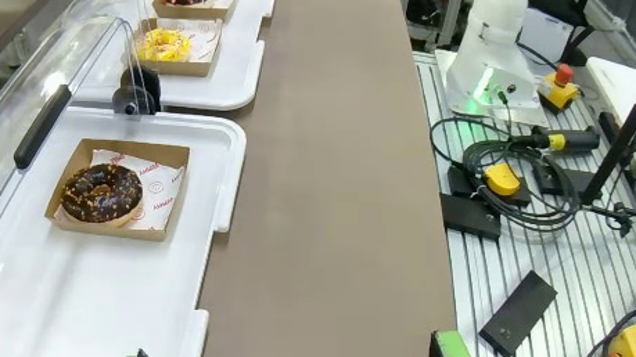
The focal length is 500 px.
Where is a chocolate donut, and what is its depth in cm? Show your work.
Pixel: (101, 194)
Endpoints: (63, 191), (142, 195)
Size in pixels = √((142 − 63)² + (195 − 191)²) = 79 px
Actual size ≈ 9.1 cm
Depth = focal length × actual size ÷ size in pixels = 500 × 9.1 ÷ 79 = 57.6 cm
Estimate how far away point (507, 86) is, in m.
0.916
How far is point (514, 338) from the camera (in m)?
0.609
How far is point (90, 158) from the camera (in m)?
0.602
